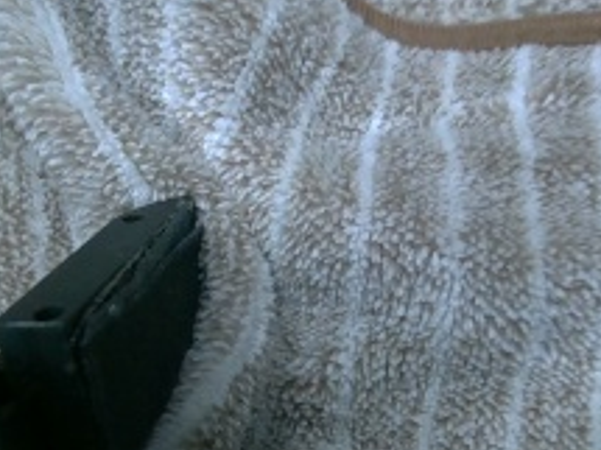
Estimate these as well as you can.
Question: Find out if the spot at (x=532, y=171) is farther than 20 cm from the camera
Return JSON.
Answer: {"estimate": false}

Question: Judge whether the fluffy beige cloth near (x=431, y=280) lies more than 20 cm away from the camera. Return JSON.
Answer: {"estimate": false}

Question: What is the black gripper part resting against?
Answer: The black gripper part is against a striped, fluffy towel.

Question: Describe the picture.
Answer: A close-up shows a black gripper part pressed into a fluffy beige-grey towel with white stripes and a brown edge.

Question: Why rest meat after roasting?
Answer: Resting lets the juices settle back into the meat so it stays moist when cut.

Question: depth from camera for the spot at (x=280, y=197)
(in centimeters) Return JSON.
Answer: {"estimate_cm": 10.7}

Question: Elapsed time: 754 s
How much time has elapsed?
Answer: 754 seconds

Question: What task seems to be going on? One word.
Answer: Grasping

